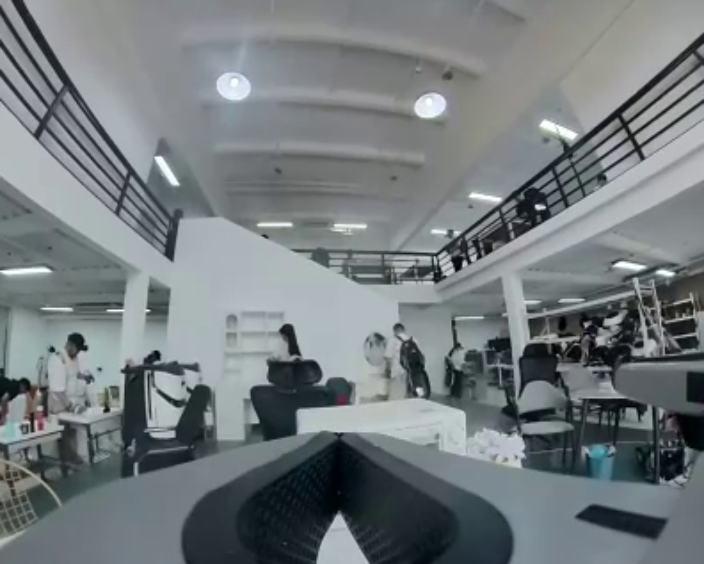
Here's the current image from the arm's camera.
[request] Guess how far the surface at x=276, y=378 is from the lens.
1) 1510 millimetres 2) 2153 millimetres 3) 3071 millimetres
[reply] 1
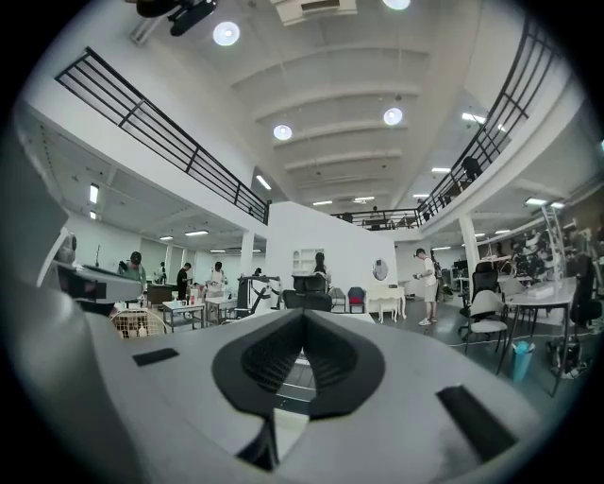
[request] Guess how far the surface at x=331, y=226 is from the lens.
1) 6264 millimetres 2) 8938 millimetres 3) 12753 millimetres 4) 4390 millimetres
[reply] 4
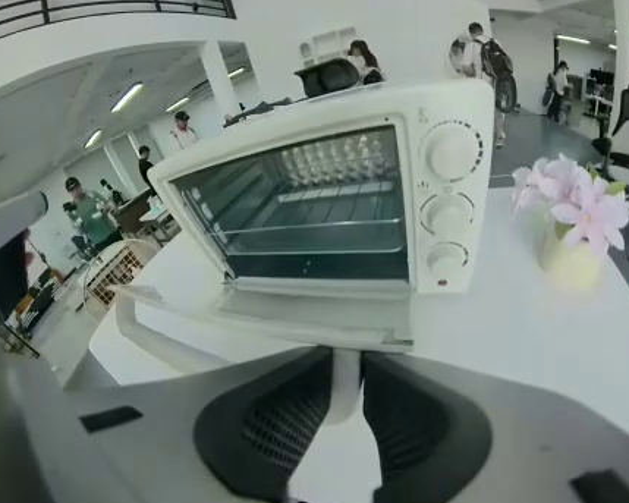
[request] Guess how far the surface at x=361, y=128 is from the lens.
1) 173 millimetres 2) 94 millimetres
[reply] 1
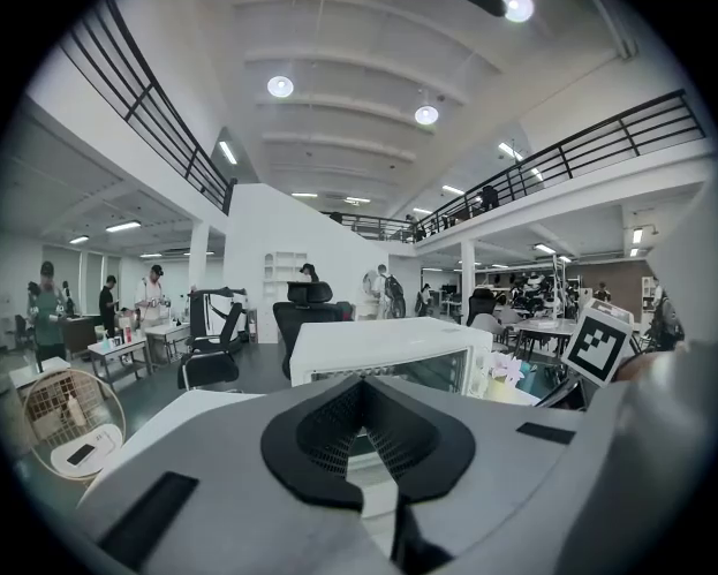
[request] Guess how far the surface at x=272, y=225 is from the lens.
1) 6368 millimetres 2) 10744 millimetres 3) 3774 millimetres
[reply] 3
